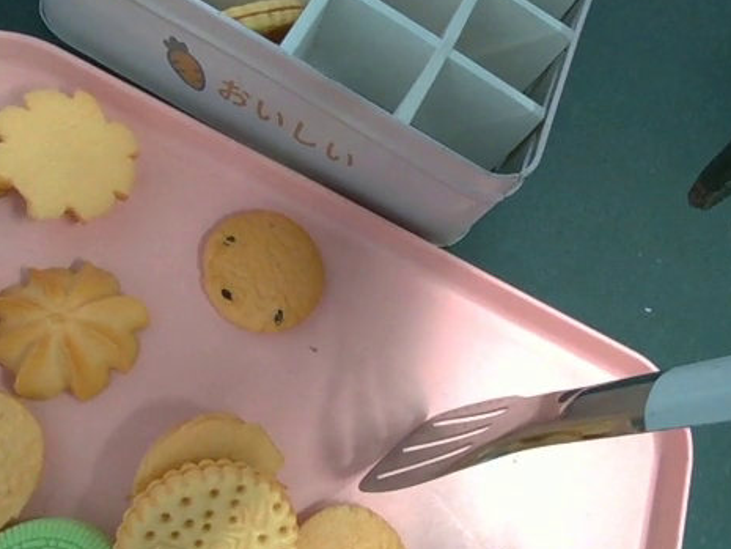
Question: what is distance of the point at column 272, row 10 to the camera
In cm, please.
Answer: 22.1 cm

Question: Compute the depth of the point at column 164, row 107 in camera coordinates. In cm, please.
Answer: 23.7 cm

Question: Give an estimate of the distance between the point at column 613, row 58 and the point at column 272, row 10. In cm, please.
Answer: 20.1 cm

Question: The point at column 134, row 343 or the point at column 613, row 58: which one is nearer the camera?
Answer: The point at column 134, row 343

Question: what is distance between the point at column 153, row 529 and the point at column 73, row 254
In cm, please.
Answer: 9.1 cm

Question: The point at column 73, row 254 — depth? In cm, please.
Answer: 22.1 cm

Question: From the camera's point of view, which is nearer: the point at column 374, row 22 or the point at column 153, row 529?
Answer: The point at column 153, row 529

